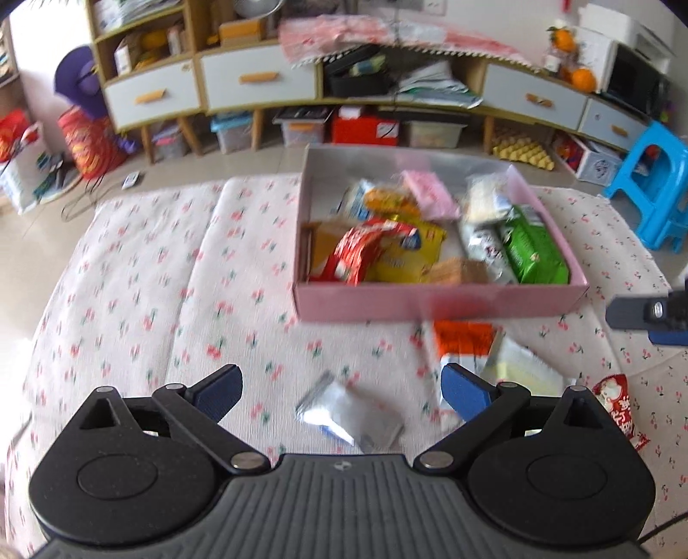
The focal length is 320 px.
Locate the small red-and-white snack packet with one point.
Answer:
[619, 411]

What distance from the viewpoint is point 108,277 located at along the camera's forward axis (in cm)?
26.6

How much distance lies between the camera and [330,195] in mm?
330

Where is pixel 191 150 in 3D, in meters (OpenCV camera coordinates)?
(-0.584, -0.554, 1.066)

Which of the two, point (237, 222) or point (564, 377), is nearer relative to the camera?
point (564, 377)

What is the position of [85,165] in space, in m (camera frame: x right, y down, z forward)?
(-1.080, -0.537, 0.950)

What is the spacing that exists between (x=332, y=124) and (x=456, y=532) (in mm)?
1148

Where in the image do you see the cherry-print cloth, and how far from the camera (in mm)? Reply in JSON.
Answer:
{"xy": [142, 275], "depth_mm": 268}

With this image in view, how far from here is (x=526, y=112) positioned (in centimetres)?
87.0

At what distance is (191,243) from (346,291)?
0.18 meters

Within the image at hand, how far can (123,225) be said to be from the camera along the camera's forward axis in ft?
1.03

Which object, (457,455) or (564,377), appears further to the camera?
(564,377)

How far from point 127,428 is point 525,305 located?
0.26 m

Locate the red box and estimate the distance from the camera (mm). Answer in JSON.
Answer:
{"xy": [366, 129], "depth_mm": 965}

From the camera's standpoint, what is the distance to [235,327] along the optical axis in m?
0.24

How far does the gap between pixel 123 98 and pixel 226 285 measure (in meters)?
1.05

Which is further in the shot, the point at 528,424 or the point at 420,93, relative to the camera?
the point at 420,93

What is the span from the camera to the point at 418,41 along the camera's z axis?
2.373 ft

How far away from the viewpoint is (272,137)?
106.7 cm

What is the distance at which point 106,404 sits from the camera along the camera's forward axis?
74 mm
